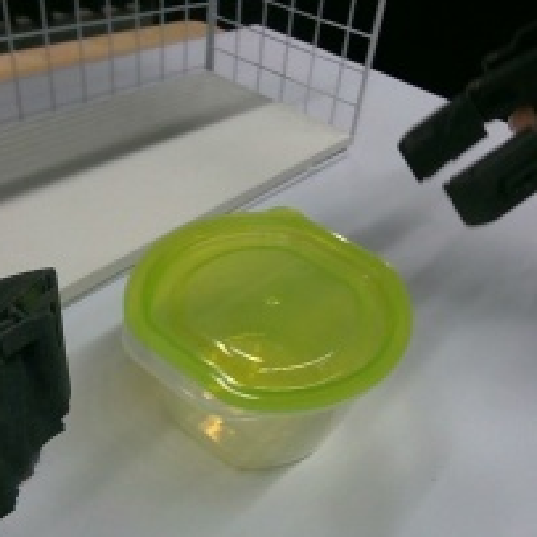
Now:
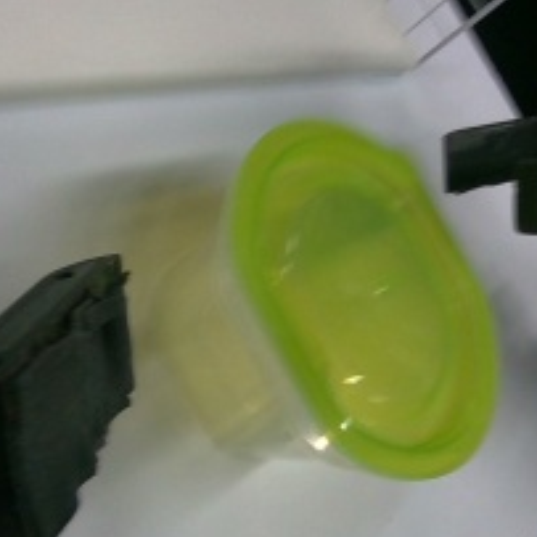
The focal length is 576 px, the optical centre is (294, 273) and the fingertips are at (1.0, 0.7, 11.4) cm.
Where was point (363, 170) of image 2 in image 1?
[244, 233]
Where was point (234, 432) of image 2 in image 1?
[254, 457]
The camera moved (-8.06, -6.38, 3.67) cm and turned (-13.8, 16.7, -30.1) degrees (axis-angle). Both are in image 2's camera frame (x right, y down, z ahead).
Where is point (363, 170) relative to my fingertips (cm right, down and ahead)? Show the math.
In image 1: (244, 233)
Lens distortion: small
Without the rotation = (244, 233) rotated by (13.8, -16.7, 30.1) degrees = (135, 17)
Shift in x = 135 - 363 = -228 px
Pixels from centre = 135 - 294 = -159 px
Depth = (focal length * move right - pixels from centre * move ahead) / shift = (576 * (-8.06) - (-159) * 3.67) / (-228) = (-4642.56 - (-583.53)) / (-228) = -4059.03 / (-228) = 17.8 cm
Right of the camera = (x - centre x) * depth / focal length = (363 - 294) * 17.8 / 576 = 2.1 cm
Down from the camera = (y - centre y) * depth / focal length = (170 - 273) * 17.8 / 576 = -3.2 cm
Offset = (right, down, depth) - fingertips = (2.1, -3.2, 17.8) - (1.0, 0.7, 11.4) = (1.1, -3.9, 6.4) cm
Between the fingers? no
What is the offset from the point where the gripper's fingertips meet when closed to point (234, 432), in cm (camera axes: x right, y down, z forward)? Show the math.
In image 1: (254, 457)
Lens distortion: small
Without the rotation = (254, 457) rotated by (13.8, -16.7, 30.1) degrees = (32, 236)
Shift in x = 32 - 234 = -202 px
Pixels from centre = 32 - 294 = -262 px
Depth = (focal length * move right - pixels from centre * move ahead) / shift = (576 * (-8.06) - (-262) * 3.67) / (-202) = (-4642.56 - (-961.54)) / (-202) = -3681.02 / (-202) = 18.2 cm
Right of the camera = (x - centre x) * depth / focal length = (234 - 294) * 18.2 / 576 = -1.9 cm
Down from the camera = (y - centre y) * depth / focal length = (432 - 273) * 18.2 / 576 = 5.0 cm
Offset = (right, down, depth) - fingertips = (-1.9, 5.0, 18.2) - (1.0, 0.7, 11.4) = (-2.9, 4.3, 6.8) cm
Between the fingers? no
